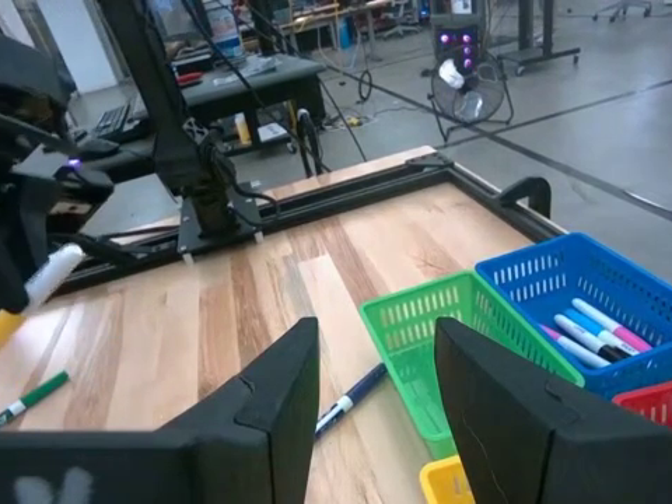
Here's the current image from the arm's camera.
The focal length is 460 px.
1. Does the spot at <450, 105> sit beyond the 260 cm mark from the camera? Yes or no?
Yes.
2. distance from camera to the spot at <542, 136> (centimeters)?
~299.8 cm.
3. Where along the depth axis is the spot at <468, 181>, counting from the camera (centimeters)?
~68.0 cm.
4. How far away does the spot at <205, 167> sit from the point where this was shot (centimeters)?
~61.3 cm.
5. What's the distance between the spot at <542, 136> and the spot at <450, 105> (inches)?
~26.7 in.
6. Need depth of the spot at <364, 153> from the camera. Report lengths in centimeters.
~320.7 cm.
